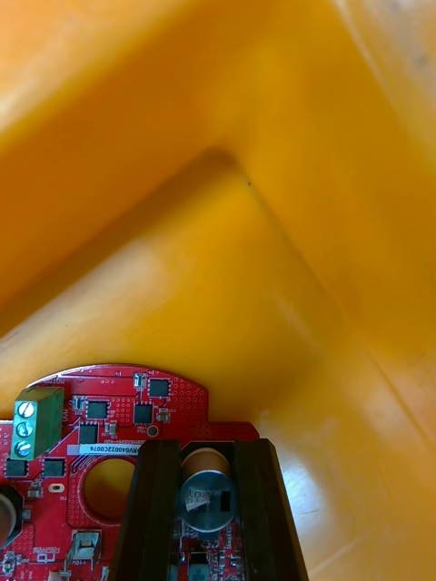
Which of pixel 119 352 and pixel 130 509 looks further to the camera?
pixel 119 352

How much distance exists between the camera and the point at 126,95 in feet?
0.331

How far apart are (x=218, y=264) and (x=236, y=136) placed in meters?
0.039

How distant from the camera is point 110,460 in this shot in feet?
0.350

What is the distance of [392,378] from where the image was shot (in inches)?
4.58

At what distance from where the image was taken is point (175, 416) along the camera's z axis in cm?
10.8

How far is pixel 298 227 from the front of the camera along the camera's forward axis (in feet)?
0.359

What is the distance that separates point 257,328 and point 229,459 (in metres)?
0.040

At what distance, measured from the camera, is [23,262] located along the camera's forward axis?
0.103 m

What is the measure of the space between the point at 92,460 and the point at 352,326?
9.0 centimetres

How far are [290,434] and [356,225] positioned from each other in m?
0.070

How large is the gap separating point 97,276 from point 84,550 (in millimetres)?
80

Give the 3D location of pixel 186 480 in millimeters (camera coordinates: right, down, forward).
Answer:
(-6, 51, 90)

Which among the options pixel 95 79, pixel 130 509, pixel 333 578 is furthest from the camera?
pixel 333 578

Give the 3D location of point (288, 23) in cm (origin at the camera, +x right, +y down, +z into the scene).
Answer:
(2.3, -7.5, 10.2)

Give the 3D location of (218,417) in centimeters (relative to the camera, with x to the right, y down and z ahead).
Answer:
(0.3, 4.3, 11.2)

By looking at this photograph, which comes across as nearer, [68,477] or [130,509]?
[130,509]

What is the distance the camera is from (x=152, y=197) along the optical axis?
104mm

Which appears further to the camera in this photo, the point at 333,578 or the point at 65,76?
the point at 333,578

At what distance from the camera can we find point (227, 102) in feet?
0.346

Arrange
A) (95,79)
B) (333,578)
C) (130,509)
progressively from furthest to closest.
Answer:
(333,578) > (95,79) > (130,509)

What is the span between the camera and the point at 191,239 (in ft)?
0.348

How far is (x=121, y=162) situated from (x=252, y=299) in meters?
0.056
